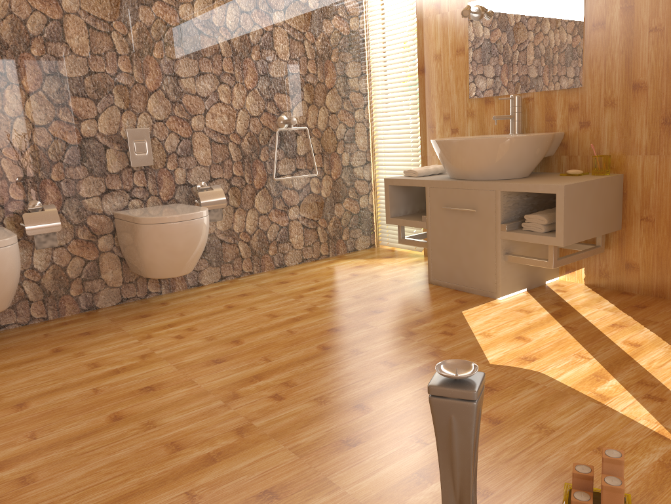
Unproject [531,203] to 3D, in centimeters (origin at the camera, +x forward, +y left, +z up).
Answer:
(288, -97, 24)

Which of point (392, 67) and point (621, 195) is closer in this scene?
point (621, 195)

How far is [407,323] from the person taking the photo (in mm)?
2586

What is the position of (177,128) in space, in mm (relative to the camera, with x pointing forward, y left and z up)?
(3228, 879, 682)

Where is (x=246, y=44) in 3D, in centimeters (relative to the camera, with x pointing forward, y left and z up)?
(342, 52, 122)

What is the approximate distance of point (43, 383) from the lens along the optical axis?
2181 millimetres

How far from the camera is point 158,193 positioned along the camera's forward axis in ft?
10.5

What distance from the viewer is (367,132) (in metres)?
4.05

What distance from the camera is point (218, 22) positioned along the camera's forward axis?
3.30 meters

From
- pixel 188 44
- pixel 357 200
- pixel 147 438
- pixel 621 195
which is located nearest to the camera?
pixel 147 438

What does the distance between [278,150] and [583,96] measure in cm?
176

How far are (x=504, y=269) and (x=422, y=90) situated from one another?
1.41 meters

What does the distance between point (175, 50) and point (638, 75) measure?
7.62 feet

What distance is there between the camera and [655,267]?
2701 millimetres

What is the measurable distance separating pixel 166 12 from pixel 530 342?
2.48 m

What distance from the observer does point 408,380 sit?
79.0 inches

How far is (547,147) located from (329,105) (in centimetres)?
154

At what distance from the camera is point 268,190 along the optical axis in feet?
11.9

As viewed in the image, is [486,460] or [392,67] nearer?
[486,460]

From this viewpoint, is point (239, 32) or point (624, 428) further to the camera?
point (239, 32)

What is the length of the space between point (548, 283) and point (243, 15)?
7.49 feet

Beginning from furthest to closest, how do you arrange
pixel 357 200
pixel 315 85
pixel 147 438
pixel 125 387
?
pixel 357 200 → pixel 315 85 → pixel 125 387 → pixel 147 438

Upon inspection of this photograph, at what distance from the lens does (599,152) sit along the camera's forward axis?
282 centimetres
